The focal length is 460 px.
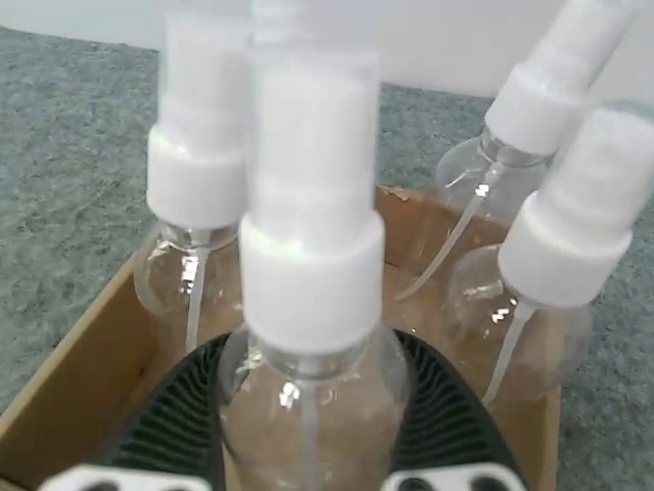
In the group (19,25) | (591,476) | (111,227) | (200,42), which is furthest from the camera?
(19,25)

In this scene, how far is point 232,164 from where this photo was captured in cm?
9.6

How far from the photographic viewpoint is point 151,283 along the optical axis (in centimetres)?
12.2

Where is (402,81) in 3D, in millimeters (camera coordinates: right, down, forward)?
(52, -129, 361)

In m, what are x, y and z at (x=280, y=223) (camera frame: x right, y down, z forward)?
(-0.008, -0.003, 0.065)

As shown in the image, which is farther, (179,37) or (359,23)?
(359,23)

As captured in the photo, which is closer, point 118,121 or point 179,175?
point 179,175

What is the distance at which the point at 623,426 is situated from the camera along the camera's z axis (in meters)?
0.20

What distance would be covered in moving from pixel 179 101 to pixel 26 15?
0.38m

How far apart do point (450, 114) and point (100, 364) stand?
0.926ft

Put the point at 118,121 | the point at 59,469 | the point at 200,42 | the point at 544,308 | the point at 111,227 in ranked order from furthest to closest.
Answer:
the point at 118,121
the point at 111,227
the point at 59,469
the point at 544,308
the point at 200,42

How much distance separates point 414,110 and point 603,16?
231 mm

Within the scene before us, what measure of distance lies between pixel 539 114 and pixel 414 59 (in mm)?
244

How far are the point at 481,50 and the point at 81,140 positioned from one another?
11.01 inches

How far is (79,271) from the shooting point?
22.6 centimetres

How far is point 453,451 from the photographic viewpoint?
8.4 cm

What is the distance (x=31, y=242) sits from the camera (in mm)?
234

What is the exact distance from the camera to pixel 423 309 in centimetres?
22.0

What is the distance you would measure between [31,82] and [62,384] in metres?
0.27

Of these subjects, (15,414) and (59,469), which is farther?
(59,469)

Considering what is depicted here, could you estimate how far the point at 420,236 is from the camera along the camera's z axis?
0.22 meters

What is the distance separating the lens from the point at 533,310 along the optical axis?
0.11m

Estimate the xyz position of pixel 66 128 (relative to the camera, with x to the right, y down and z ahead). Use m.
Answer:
(-0.172, -0.075, 0.296)
